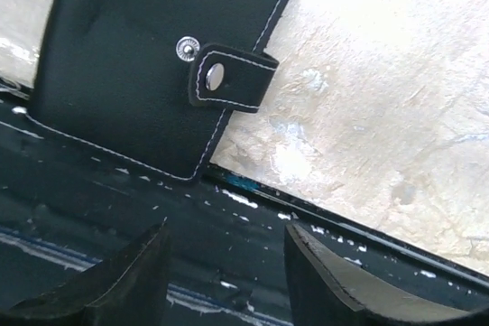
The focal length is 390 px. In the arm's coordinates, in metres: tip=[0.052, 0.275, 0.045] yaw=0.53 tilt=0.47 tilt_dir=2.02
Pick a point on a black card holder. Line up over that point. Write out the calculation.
Black card holder: pixel (165, 13)
Going straight down, the gripper lands at: (224, 196)
Error right in the image ≈ -0.022 m
Error up in the image ≈ 0.079 m
Image right, in the arm's axes = (cos(yaw), sin(yaw)) = (cos(0.53), sin(0.53)) = (0.863, 0.506)
Image up, in the arm's axes = (-sin(yaw), cos(yaw)) = (-0.506, 0.863)
Move = error right * image right + error up * image up = -0.022 * (0.863, 0.506) + 0.079 * (-0.506, 0.863) = (-0.059, 0.057) m
New position = tip + move = (0.052, 0.275) + (-0.059, 0.057) = (-0.007, 0.332) m
Length of the move = sqrt((-0.059)^2 + 0.057^2) = 0.082 m
Lined up to begin with (within 0.02 m)? 0.082 >= 0.02, so no
